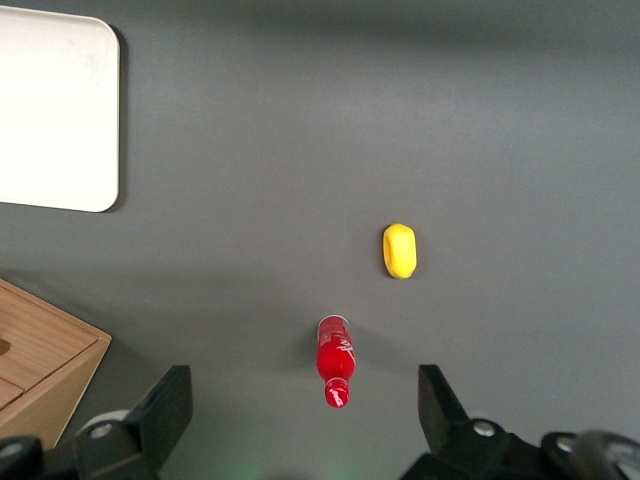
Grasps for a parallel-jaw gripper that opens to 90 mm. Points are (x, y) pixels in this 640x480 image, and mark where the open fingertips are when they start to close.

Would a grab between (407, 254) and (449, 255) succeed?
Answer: No

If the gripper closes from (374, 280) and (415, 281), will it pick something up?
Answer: No

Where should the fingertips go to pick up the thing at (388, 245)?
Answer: [[376, 250], [418, 248]]

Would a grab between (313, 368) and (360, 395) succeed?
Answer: Yes

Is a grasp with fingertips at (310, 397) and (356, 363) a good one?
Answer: Yes

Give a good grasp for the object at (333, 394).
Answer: [[309, 384], [362, 378]]

